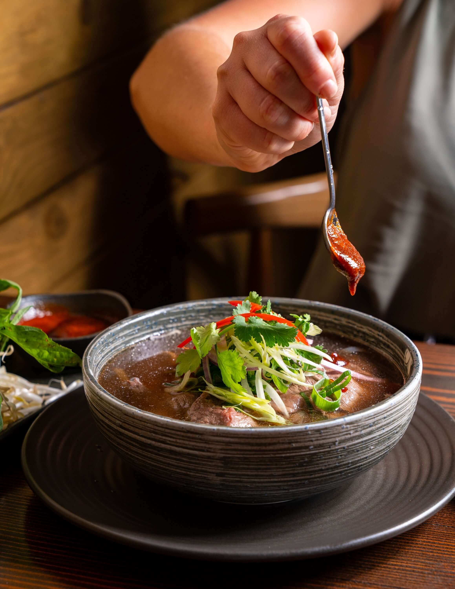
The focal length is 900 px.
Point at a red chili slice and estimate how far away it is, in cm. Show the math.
Pixel: (262, 316)
Endpoints: (177, 346), (292, 323)
Size in pixels = sqrt((292 - 177)^2 + (346 - 323)^2) = 117 px
True size: about 6.9 cm
Distance from the camera = focal length * true size / size in pixels = 900 * 6.9 / 117 = 53.1 cm
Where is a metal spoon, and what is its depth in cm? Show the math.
Pixel: (330, 219)
Endpoints: (316, 98), (351, 294)
Size in pixels = sqrt((351 - 316)^2 + (294 - 98)^2) = 199 px
True size: about 12.6 cm
Distance from the camera = focal length * true size / size in pixels = 900 * 12.6 / 199 = 57.0 cm
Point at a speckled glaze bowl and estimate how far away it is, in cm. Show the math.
Pixel: (252, 448)
Endpoints: (92, 410), (409, 420)
Size in pixels = sqrt((409 - 92)^2 + (420 - 410)^2) = 317 px
True size: about 16.0 cm
Distance from the camera = focal length * true size / size in pixels = 900 * 16.0 / 317 = 45.4 cm
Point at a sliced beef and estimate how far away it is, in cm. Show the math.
Pixel: (218, 414)
Endpoints: (190, 407), (256, 424)
Size in pixels = sqrt((256 - 190)^2 + (424 - 407)^2) = 68 px
True size: about 3.7 cm
Distance from the camera = focal length * true size / size in pixels = 900 * 3.7 / 68 = 49.0 cm
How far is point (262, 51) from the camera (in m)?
0.52
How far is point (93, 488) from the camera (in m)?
0.49
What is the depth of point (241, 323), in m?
0.51
